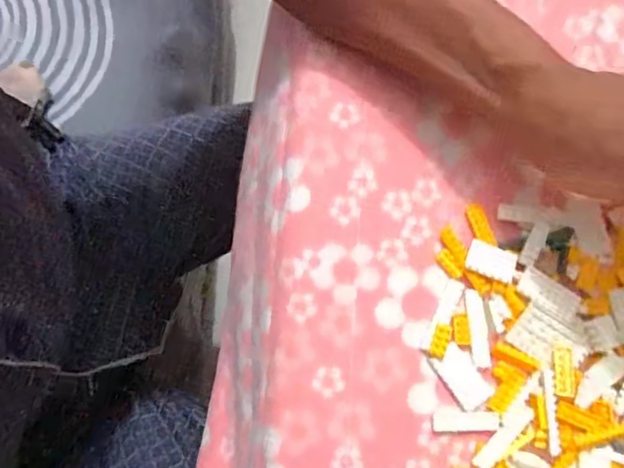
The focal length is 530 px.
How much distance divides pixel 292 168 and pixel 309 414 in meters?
0.13

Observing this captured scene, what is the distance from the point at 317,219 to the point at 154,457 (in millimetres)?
286

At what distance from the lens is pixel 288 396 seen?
0.884 feet

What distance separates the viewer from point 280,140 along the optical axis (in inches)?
12.42

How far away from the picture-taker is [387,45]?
0.878ft

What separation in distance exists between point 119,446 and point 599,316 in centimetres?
38.3

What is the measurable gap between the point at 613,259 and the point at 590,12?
151 mm

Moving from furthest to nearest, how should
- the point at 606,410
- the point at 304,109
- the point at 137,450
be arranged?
the point at 137,450, the point at 304,109, the point at 606,410

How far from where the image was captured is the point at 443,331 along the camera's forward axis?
0.27m

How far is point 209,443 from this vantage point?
0.39m

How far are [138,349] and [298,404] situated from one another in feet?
0.79

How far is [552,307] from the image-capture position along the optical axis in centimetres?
26.8

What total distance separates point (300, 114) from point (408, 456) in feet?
0.64

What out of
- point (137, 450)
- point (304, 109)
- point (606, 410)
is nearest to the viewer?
point (606, 410)

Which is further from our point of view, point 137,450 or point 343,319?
point 137,450

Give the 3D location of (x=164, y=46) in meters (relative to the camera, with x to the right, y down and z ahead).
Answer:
(-0.189, -0.240, 0.675)

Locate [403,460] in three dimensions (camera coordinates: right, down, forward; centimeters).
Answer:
(4.6, 11.3, 26.2)

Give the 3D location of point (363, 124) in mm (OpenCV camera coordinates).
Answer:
(29, -62, 296)

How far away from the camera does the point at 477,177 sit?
28.8 cm

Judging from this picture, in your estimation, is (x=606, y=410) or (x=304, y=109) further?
(x=304, y=109)

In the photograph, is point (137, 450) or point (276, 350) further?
point (137, 450)

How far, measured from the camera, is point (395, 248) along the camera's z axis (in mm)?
283

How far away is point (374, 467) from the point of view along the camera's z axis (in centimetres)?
26.1
